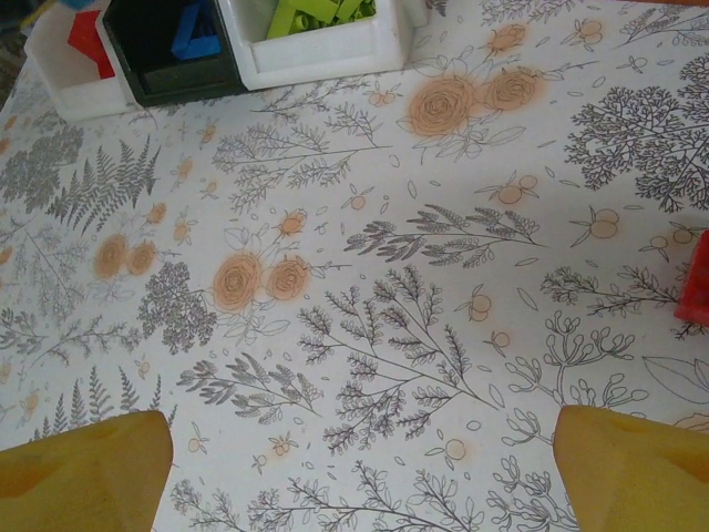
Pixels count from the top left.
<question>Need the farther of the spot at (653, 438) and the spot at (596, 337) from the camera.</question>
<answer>The spot at (596, 337) is the more distant one.</answer>
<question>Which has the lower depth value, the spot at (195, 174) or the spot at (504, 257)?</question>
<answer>That's the spot at (504, 257).</answer>
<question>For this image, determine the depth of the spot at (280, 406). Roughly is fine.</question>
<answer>Its depth is about 10 inches.</answer>
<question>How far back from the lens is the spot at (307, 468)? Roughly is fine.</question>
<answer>Around 9 inches.</answer>
